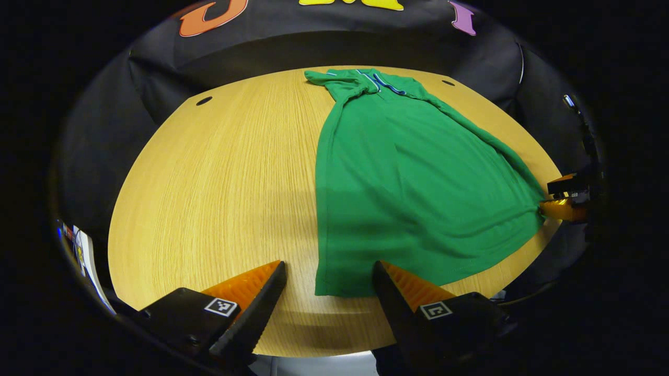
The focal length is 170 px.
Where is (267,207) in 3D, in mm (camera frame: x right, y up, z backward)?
(-69, -21, -167)

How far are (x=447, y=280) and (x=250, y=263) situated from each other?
0.197 m

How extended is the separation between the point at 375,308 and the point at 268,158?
226 millimetres

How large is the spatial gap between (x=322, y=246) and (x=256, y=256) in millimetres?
67

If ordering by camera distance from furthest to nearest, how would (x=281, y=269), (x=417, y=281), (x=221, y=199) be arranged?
1. (x=221, y=199)
2. (x=281, y=269)
3. (x=417, y=281)

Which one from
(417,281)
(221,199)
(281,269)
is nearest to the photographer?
(417,281)

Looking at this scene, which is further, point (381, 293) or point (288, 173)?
point (288, 173)

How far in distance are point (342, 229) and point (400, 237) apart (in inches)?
2.22

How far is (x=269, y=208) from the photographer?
0.546 feet

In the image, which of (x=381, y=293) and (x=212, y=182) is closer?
(x=381, y=293)

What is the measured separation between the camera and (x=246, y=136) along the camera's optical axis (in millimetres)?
228

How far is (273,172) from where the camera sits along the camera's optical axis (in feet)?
0.627

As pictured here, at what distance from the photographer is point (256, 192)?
17.6cm

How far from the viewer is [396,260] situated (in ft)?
0.433

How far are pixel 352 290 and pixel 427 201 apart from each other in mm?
126

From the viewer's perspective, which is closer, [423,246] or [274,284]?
[274,284]

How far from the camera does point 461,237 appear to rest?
13.6 centimetres

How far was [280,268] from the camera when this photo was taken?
11.5 centimetres

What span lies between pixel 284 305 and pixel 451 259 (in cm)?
17.0

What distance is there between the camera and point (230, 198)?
0.172 meters

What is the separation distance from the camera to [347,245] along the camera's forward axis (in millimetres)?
140

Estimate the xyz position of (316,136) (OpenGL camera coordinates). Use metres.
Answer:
(-0.023, 0.085, -0.221)

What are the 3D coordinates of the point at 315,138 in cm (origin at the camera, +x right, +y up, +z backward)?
(-2.4, 8.1, -22.0)
